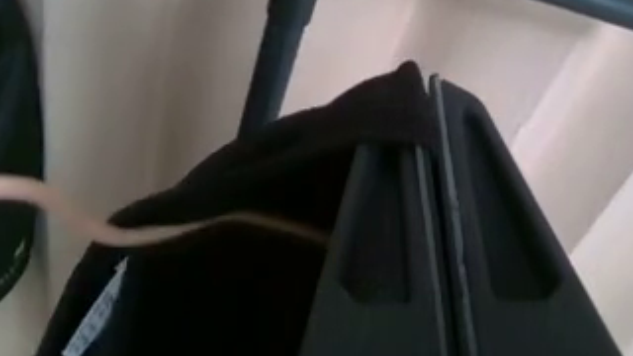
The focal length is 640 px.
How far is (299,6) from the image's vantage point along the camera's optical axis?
0.998 feet

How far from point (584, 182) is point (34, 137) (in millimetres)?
537

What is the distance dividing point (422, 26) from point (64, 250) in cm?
46.3

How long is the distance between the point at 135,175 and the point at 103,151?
0.046 meters

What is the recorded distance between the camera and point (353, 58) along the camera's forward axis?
0.555 m

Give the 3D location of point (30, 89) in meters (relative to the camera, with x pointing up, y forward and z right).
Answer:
(0.075, 0.555, -0.238)

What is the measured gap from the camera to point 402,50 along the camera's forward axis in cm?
56.1

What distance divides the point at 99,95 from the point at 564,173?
45.9cm

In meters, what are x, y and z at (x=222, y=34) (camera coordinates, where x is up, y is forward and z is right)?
(0.124, 0.548, -0.079)

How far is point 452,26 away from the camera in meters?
0.529

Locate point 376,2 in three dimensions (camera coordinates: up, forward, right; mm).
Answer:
(145, 515, 51)

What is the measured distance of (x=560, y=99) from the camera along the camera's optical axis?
1.882 feet

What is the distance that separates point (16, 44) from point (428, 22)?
330 millimetres

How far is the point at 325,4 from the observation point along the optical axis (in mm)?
511

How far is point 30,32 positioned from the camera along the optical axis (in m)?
0.535

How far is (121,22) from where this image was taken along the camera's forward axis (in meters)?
0.542

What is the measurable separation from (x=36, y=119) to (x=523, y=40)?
0.434 metres

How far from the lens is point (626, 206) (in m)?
0.672
